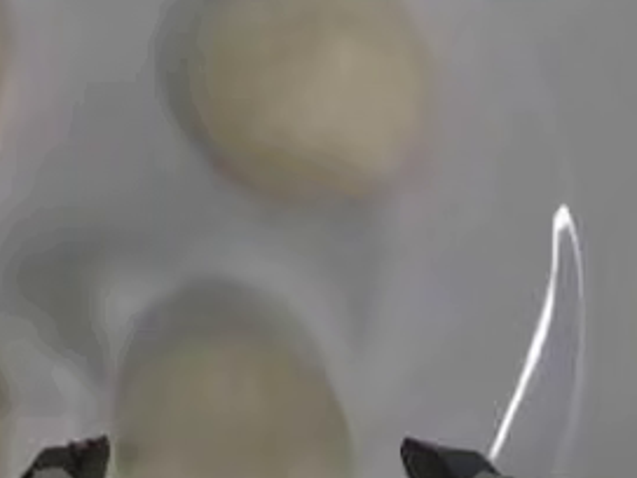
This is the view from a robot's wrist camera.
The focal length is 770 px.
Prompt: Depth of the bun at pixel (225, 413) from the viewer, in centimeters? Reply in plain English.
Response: Measured from the camera, the bun at pixel (225, 413) is 25.9 cm away.

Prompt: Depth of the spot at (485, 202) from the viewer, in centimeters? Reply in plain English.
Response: Measured from the camera, the spot at (485, 202) is 30.1 cm away.

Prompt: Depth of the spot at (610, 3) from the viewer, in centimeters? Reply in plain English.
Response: Measured from the camera, the spot at (610, 3) is 33.2 cm away.

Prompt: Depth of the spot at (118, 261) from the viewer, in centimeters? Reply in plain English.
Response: Measured from the camera, the spot at (118, 261) is 25.9 cm away.

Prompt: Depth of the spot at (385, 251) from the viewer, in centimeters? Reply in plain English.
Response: Measured from the camera, the spot at (385, 251) is 28.6 cm away.

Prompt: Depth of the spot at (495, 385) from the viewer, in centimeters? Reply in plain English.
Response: Measured from the camera, the spot at (495, 385) is 29.2 cm away.

